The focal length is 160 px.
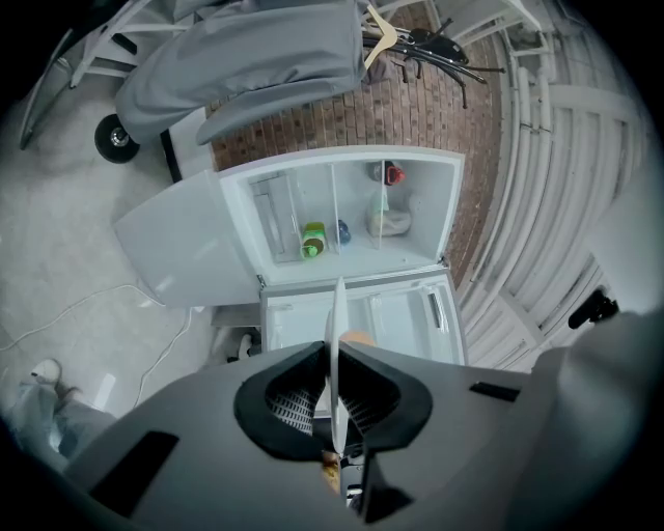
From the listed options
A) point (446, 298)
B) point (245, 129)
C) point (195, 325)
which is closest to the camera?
point (446, 298)

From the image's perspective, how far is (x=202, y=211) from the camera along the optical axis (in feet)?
1.190

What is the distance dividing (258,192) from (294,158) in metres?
0.232

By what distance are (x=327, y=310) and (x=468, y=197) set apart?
1396 mm

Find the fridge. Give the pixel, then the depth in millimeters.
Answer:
[410, 300], 535 millimeters

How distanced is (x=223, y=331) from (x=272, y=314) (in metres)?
0.938

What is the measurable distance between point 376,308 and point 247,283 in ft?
1.556

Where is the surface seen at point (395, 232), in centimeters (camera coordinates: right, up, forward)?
(34.7, 16.8, 78.0)

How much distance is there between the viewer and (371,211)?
80.6 centimetres

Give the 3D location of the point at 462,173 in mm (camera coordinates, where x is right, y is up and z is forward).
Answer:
(468, 322, 408)

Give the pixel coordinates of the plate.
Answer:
(336, 311)

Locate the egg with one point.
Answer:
[359,338]

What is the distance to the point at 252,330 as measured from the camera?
1.456 metres

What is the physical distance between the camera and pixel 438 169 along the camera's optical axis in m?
0.471

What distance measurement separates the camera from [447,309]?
50.9 centimetres

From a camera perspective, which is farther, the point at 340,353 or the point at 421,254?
the point at 421,254

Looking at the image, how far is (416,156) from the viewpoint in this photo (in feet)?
1.271

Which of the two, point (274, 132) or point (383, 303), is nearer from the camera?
point (383, 303)

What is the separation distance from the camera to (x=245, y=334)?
4.525 ft

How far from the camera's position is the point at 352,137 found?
0.742 metres
